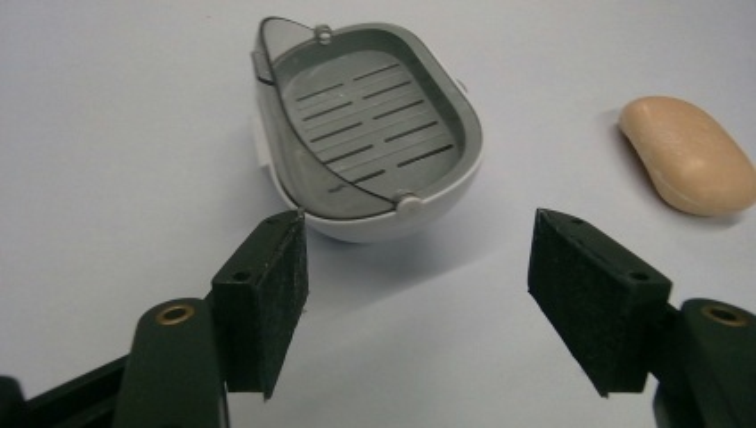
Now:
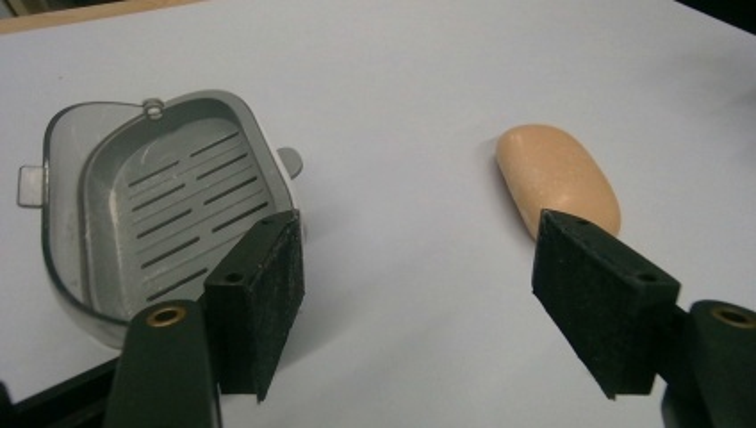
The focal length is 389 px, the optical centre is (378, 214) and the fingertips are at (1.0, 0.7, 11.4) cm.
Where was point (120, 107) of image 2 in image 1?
[298, 28]
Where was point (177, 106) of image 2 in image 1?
[346, 34]
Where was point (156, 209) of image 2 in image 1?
[326, 120]
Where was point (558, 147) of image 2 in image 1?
[689, 117]
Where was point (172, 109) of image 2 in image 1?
[340, 37]
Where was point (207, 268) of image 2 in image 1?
[384, 170]
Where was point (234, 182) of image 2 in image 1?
[401, 103]
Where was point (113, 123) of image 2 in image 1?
[289, 43]
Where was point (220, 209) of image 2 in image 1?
[389, 124]
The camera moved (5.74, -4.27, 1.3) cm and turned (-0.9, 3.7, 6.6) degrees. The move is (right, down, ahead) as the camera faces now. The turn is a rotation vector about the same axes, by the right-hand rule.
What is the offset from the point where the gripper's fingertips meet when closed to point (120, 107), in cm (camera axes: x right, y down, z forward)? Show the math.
Match in image 1: (298, 28)
Lens distortion: small
Without the rotation = (298, 28) rotated by (0.9, -3.7, -6.6) degrees = (249, 29)
Disparity in x = 249 − 120 = 129 px
Pixels from centre = 249 − 378 = -129 px
Depth = (focal length × move right − pixels from centre × move ahead) / disparity = (389 × 5.74 − (-129) × 1.3) / 129 = (2232.86 − (-167.7)) / 129 = 2400.56 / 129 = 18.6 cm
Right of the camera ≈ -12.5 cm
Down from the camera ≈ -5.2 cm
Offset = (right, down, depth) − fingertips = (-12.5, -5.2, 18.6) − (1.0, 0.7, 11.4) = (-13.5, -5.9, 7.2) cm
Between the fingers? no
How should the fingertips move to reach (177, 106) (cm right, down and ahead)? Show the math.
Match in image 1: (346, 34)
Lens distortion: small
Without the rotation = (346, 34) rotated by (0.9, -3.7, -6.6) degrees = (299, 31)
Disparity in x = 299 − 177 = 122 px
Pixels from centre = 299 − 378 = -79 px
Depth = (focal length × move right − pixels from centre × move ahead) / disparity = (389 × 5.74 − (-79) × 1.3) / 122 = (2232.86 − (-102.7)) / 122 = 2335.56 / 122 = 19.1 cm
Right of the camera ≈ -10.0 cm
Down from the camera ≈ -5.4 cm
Offset = (right, down, depth) − fingertips = (-10.0, -5.4, 19.1) − (1.0, 0.7, 11.4) = (-11.0, -6.1, 7.7) cm
Between the fingers? no
